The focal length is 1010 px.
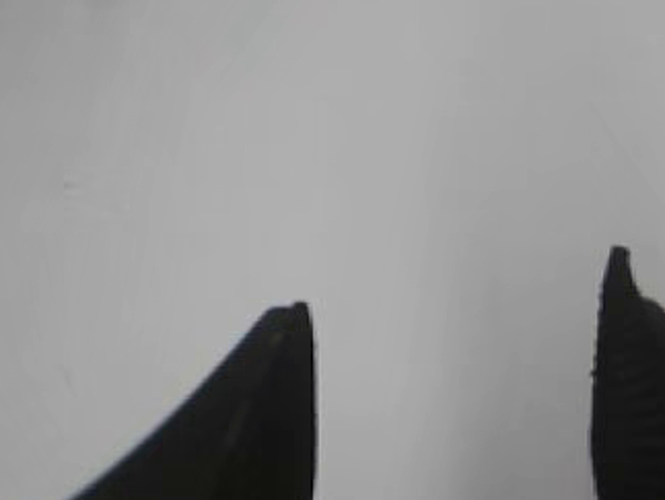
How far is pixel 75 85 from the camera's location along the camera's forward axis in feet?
1.435

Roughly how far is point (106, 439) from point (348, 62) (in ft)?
0.576

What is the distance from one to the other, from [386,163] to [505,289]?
7.2cm

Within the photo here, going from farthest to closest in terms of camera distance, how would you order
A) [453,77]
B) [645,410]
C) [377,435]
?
[453,77] > [377,435] > [645,410]

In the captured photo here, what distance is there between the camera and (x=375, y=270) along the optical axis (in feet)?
1.224

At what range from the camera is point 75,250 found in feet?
1.300

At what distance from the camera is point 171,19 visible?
0.449 metres

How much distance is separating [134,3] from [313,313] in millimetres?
179

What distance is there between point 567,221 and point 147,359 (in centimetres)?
15.8

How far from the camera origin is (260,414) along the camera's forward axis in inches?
3.74

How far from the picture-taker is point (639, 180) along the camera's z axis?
14.79 inches

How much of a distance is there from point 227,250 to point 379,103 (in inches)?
3.40

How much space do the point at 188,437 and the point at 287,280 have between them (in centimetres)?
28.5

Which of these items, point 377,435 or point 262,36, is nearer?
point 377,435

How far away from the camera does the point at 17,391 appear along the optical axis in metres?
0.371

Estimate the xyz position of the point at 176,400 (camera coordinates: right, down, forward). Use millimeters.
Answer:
(-52, 50, 360)

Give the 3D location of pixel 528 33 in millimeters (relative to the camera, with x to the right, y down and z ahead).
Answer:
(83, -92, 418)

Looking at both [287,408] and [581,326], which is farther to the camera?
[581,326]

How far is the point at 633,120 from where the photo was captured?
0.389 m

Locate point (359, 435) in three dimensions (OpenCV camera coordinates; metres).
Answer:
(0.009, 0.061, 0.344)

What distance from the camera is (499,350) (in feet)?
1.149

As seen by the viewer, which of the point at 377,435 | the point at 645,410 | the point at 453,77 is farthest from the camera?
the point at 453,77

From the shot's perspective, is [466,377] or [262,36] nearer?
[466,377]
